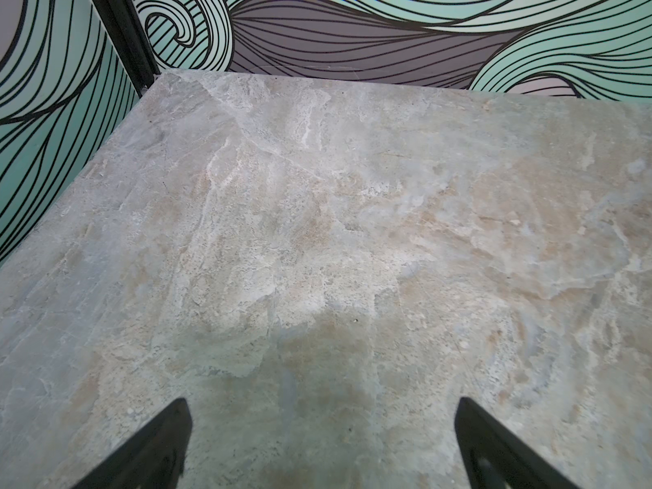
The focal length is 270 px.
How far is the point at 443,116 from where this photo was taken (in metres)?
0.326

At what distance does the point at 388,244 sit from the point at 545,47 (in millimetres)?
345

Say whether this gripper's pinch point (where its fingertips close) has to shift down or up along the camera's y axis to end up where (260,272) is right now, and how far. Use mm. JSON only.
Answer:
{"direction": "up", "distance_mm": 34}

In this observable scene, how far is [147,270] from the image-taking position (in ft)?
0.647

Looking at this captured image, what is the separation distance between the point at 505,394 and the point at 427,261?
0.297 feet

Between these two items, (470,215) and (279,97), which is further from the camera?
(279,97)

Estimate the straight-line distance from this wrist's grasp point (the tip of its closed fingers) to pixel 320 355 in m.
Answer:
0.076

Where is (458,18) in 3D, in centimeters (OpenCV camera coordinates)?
(15.6, -25.0, 33.2)

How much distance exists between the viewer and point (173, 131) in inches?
11.55

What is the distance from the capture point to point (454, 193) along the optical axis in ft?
0.830

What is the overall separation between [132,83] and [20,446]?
1.236ft

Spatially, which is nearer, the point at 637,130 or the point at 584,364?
the point at 584,364

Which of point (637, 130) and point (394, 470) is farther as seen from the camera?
point (637, 130)

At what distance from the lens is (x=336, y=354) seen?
0.553ft

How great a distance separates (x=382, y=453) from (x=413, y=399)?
31 millimetres

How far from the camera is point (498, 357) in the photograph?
17.1cm

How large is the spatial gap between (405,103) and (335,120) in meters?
0.096

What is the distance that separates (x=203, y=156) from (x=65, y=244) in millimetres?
129

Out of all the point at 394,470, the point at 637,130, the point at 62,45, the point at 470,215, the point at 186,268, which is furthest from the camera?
the point at 637,130

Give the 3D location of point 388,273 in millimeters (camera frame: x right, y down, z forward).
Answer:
(46, 20, 203)

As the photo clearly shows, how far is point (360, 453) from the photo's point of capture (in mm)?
141

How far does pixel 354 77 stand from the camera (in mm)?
380

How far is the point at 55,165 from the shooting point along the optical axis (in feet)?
0.875

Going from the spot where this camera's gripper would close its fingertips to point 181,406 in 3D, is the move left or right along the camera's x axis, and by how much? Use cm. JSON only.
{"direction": "left", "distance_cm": 4.3}

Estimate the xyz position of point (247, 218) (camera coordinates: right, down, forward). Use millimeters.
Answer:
(-65, -20, 228)

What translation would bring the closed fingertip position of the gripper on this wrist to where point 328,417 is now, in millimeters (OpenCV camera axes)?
(3, 36, 57)

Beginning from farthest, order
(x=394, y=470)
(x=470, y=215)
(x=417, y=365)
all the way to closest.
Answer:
(x=470, y=215)
(x=417, y=365)
(x=394, y=470)
